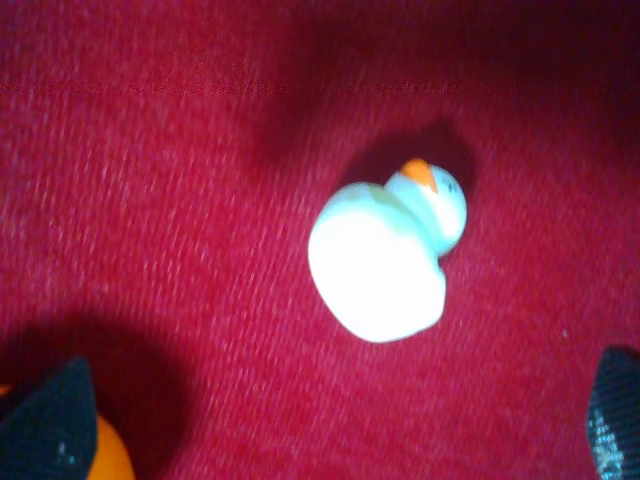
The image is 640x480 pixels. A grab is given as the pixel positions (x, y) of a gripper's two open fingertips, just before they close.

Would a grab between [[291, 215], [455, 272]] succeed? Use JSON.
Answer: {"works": true}

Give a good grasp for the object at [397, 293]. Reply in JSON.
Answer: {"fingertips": [[281, 203], [470, 267]]}

